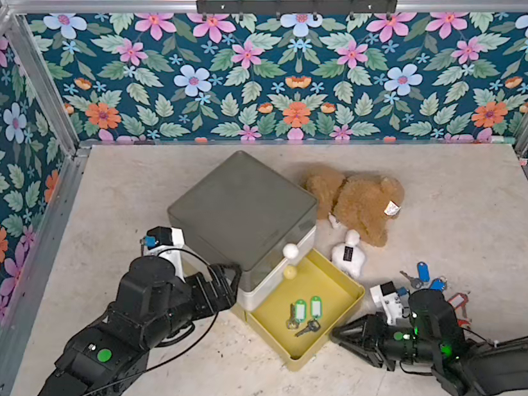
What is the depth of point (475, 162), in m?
1.204
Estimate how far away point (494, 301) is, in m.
0.966
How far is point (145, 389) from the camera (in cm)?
85.0
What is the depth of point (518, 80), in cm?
111.8
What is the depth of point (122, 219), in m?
1.079
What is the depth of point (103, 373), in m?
0.523
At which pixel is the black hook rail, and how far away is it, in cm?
(240, 7), 94.0 cm
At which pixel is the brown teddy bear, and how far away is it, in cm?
(362, 203), 97.0 cm
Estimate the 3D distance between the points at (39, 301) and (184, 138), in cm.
53.1
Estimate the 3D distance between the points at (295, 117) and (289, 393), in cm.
66.3
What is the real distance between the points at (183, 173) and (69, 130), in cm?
33.4
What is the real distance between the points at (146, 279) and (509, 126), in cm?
106.1
